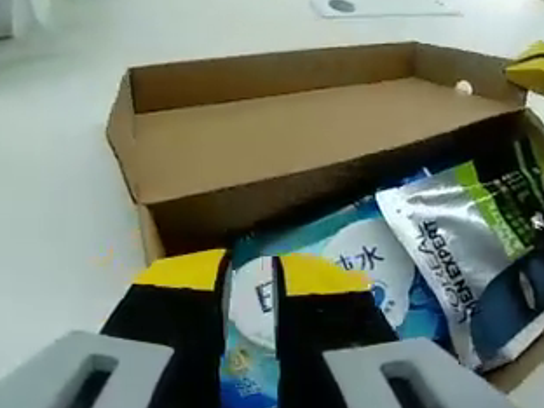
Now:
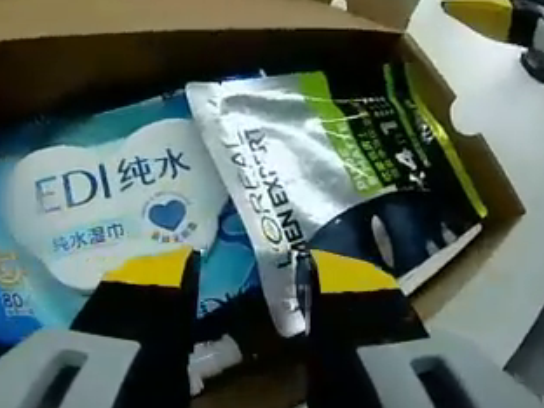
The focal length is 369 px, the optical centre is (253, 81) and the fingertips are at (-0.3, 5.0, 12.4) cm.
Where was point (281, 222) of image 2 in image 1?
[457, 289]
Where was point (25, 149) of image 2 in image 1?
[241, 260]
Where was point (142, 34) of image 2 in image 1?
[334, 164]
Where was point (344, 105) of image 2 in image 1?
[489, 186]
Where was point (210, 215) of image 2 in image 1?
[403, 292]
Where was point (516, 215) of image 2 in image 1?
out of view
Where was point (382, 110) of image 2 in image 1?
[518, 183]
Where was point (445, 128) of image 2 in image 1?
out of view
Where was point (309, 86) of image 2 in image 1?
[463, 176]
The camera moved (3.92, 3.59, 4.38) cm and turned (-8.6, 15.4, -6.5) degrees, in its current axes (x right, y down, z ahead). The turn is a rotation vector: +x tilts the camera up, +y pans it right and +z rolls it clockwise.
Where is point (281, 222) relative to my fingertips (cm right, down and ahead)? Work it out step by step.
Match in image 1: (457, 289)
Lens distortion: too large to triangulate
Depth by eye ≈ 13.9 cm
Right of the camera ≈ 1.1 cm
Down from the camera ≈ 5.6 cm
Offset = (right, down, depth) - fingertips = (1.1, 5.6, 13.9) - (-0.3, 5.0, 12.4) = (1.4, 0.6, 1.5) cm
Would closing now pinch that exact spot? maybe
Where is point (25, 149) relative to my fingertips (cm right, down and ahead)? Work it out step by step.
Match in image 1: (241, 260)
Lens distortion: too large to triangulate
Depth by eye ≈ 15.1 cm
Right of the camera ≈ -11.0 cm
Down from the camera ≈ 3.2 cm
Offset = (right, down, depth) - fingertips = (-11.0, 3.2, 15.1) - (-0.3, 5.0, 12.4) = (-10.7, -1.8, 2.7) cm
Would closing now pinch that exact spot? no
